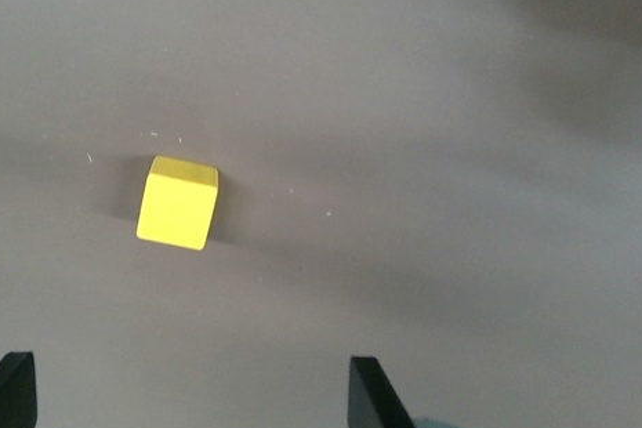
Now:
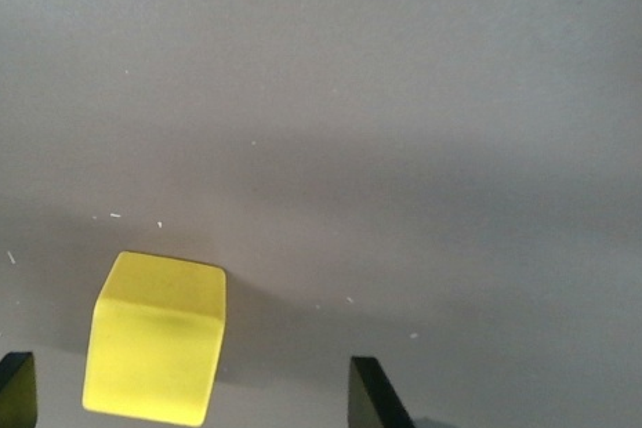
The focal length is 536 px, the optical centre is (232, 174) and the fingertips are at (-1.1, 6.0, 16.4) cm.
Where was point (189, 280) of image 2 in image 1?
[197, 170]
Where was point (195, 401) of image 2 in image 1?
[199, 234]
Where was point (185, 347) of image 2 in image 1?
[194, 202]
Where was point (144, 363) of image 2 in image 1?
[171, 210]
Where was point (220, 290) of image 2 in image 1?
[215, 176]
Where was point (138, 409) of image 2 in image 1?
[166, 238]
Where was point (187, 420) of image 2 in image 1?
[194, 245]
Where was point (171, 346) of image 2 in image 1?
[186, 201]
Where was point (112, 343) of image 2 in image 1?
[155, 198]
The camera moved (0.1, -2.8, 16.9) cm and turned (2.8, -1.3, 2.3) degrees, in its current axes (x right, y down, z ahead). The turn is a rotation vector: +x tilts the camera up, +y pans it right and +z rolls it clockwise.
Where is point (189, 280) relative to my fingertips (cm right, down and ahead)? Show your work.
Match in image 1: (197, 170)
Lens distortion: small
With the camera's turn undone = (197, 170) rotated by (-2.8, 1.3, -2.3) degrees = (210, 197)
Disparity in y = 197 - 280 = -83 px
Pixels from centre = 197 - 174 = 23 px
Depth = (focal length · move down - pixels from centre · move ahead) / disparity = (536 · (-2.8) - 23 · 16.9) / (-83) = (-1500.8 - 388.7) / (-83) = -1889.5 / (-83) = 22.8 cm
Right of the camera = (x - centre x) · depth / focal length = (189 - 232) · 22.8 / 536 = -1.8 cm
Down from the camera = (y - centre y) · depth / focal length = (280 - 174) · 22.8 / 536 = 4.5 cm
Offset = (right, down, depth) - fingertips = (-1.8, 4.5, 22.8) - (-1.1, 6.0, 16.4) = (-0.7, -1.5, 6.4) cm
Between the fingers? no
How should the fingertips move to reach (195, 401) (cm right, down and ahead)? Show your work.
Match in image 1: (199, 234)
Lens distortion: small
With the camera's turn undone = (199, 234) rotated by (-2.8, 1.3, -2.3) degrees = (214, 262)
Disparity in y = 262 - 401 = -139 px
Pixels from centre = 262 - 174 = 88 px
Depth = (focal length · move down - pixels from centre · move ahead) / disparity = (536 · (-2.8) - 88 · 16.9) / (-139) = (-1500.8 - 1487.2) / (-139) = -2988 / (-139) = 21.5 cm
Right of the camera = (x - centre x) · depth / focal length = (195 - 232) · 21.5 / 536 = -1.5 cm
Down from the camera = (y - centre y) · depth / focal length = (401 - 174) · 21.5 / 536 = 9.1 cm
Offset = (right, down, depth) - fingertips = (-1.5, 9.1, 21.5) - (-1.1, 6.0, 16.4) = (-0.4, 3.1, 5.1) cm
Between the fingers? no
